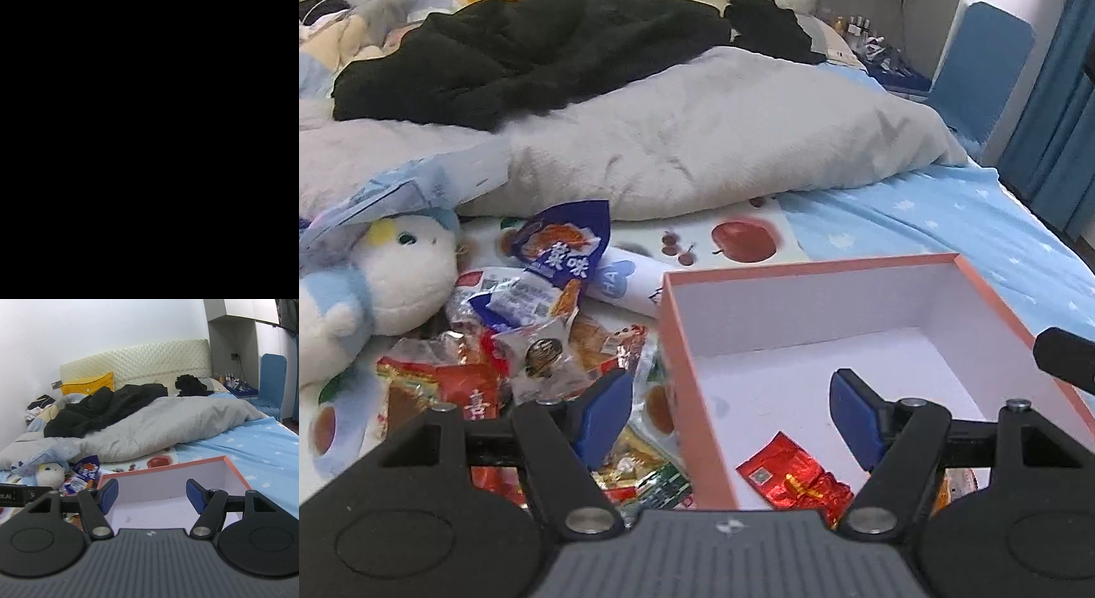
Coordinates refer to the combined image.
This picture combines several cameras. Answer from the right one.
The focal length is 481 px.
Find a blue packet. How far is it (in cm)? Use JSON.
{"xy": [568, 249], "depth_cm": 45.4}
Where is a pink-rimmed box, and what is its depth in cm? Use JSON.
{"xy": [698, 428], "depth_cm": 31.7}
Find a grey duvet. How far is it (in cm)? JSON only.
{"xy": [708, 147], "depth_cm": 65.3}
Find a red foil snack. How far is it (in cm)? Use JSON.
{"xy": [787, 473], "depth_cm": 37.9}
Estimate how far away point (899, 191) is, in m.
0.82
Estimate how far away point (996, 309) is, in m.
0.45
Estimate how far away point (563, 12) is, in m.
0.74
